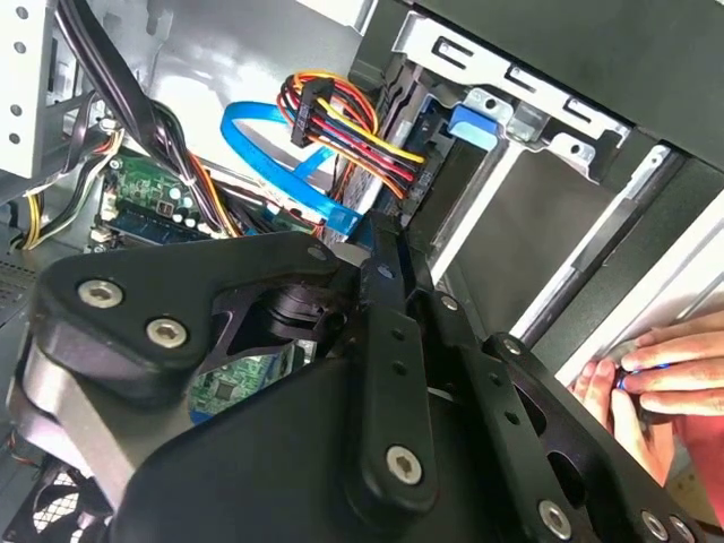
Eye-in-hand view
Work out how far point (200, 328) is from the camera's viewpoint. 7.3 cm
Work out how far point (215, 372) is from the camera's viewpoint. 40.3 cm
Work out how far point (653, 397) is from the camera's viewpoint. 37.0 cm
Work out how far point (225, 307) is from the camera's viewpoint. 8.8 cm
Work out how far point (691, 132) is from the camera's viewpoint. 14.2 cm
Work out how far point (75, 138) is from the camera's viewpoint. 23.0 cm
